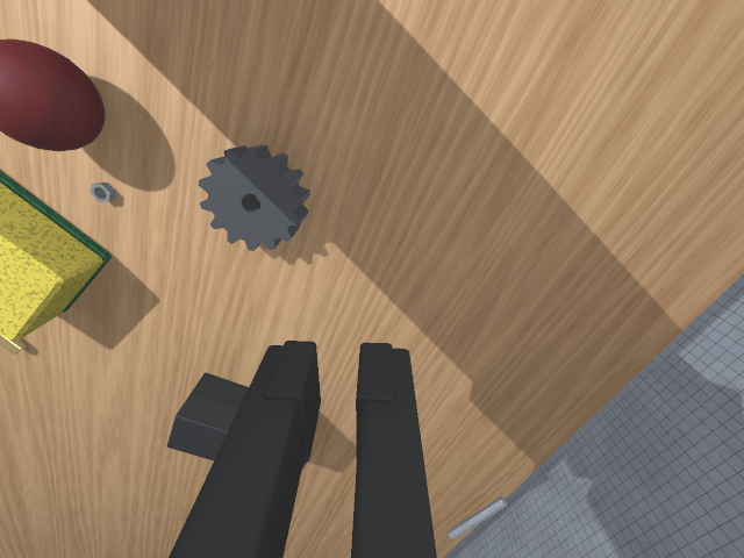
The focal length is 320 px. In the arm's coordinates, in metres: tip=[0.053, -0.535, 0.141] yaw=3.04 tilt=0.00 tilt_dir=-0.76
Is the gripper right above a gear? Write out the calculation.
Gear: pixel (244, 206)
Spot straight below the gripper: (358, 247)
Gap right in the picture ≈ -0.059 m
Gap up in the picture ≈ 0.028 m
Picture right, in the arm's axes = (cos(yaw), sin(yaw)) = (cos(3.04), sin(3.04)) = (-0.995, 0.101)
Picture up, in the arm's axes = (-sin(yaw), cos(yaw)) = (-0.101, -0.995)
Move = gap right × picture right + gap up × picture up = -0.059 × (-0.995, 0.101) + 0.028 × (-0.101, -0.995) = (0.056, -0.034) m
Target = tip + move = (0.053, -0.535) + (0.056, -0.034) = (0.109, -0.569) m
Distance to move = √(0.056² + (-0.034)²) = 0.066 m
Lined up (within 0.02 m)? 0.066 ≥ 0.02, so no
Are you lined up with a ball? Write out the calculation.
Ball: pixel (47, 98)
Spot straight below the gripper: (358, 247)
Gap right in the picture ≈ -0.124 m
Gap up in the picture ≈ 0.075 m
Picture right, in the arm's axes = (cos(yaw), sin(yaw)) = (cos(3.04), sin(3.04)) = (-0.995, 0.101)
Picture up, in the arm's axes = (-sin(yaw), cos(yaw)) = (-0.101, -0.995)
Move = gap right × picture right + gap up × picture up = -0.124 × (-0.995, 0.101) + 0.075 × (-0.101, -0.995) = (0.116, -0.087) m
Target = tip + move = (0.053, -0.535) + (0.116, -0.087) = (0.169, -0.622) m
Distance to move = √(0.116² + (-0.087)²) = 0.145 m
Lined up (within 0.02 m)? 0.145 ≥ 0.02, so no
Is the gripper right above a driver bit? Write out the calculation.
Driver bit: pixel (478, 517)
Spot straight below the gripper: (358, 247)
Gap right in the picture ≈ 0.120 m
Gap up in the picture ≈ -0.284 m
Picture right, in the arm's axes = (cos(yaw), sin(yaw)) = (cos(3.04), sin(3.04)) = (-0.995, 0.101)
Picture up, in the arm's axes = (-sin(yaw), cos(yaw)) = (-0.101, -0.995)
Move = gap right × picture right + gap up × picture up = 0.120 × (-0.995, 0.101) + (-0.284) × (-0.101, -0.995) = (-0.091, 0.295) m
Target = tip + move = (0.053, -0.535) + (-0.091, 0.295) = (-0.038, -0.240) m
Distance to move = √((-0.091)² + 0.295²) = 0.309 m
Lined up (within 0.02 m)? 0.309 ≥ 0.02, so no
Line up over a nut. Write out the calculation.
Nut: pixel (99, 194)
Spot straight below the gripper: (358, 247)
Gap right in the picture ≈ -0.147 m
Gap up in the picture ≈ 0.028 m
Picture right, in the arm's axes = (cos(yaw), sin(yaw)) = (cos(3.04), sin(3.04)) = (-0.995, 0.101)
Picture up, in the arm's axes = (-sin(yaw), cos(yaw)) = (-0.101, -0.995)
Move = gap right × picture right + gap up × picture up = -0.147 × (-0.995, 0.101) + 0.028 × (-0.101, -0.995) = (0.143, -0.043) m
Target = tip + move = (0.053, -0.535) + (0.143, -0.043) = (0.196, -0.578) m
Distance to move = √(0.143² + (-0.043)²) = 0.149 m
Lined up before the move (within 0.02 m)? 0.149 ≥ 0.02, so no
